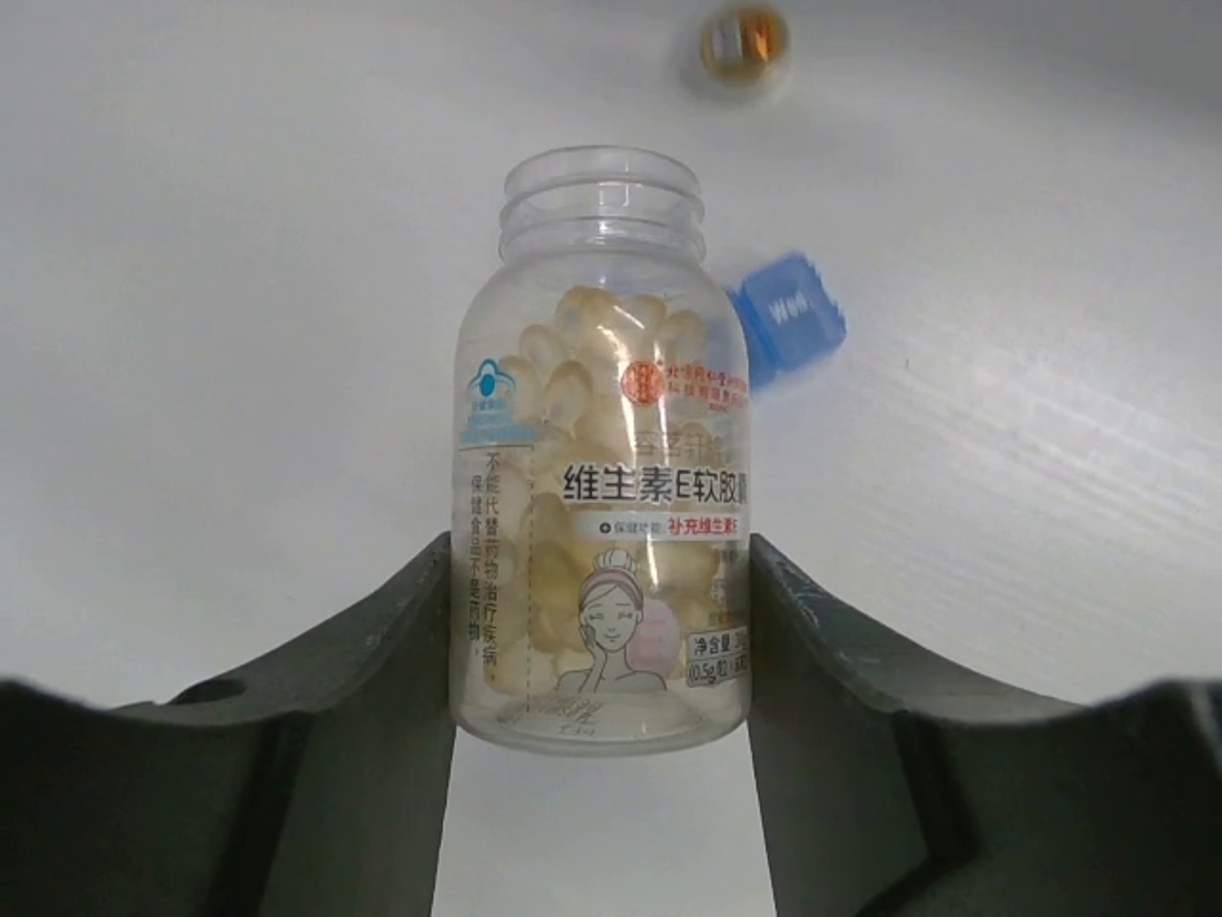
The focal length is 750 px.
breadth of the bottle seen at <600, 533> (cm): 4.7
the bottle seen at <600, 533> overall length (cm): 9.3
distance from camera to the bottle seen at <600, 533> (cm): 10.6
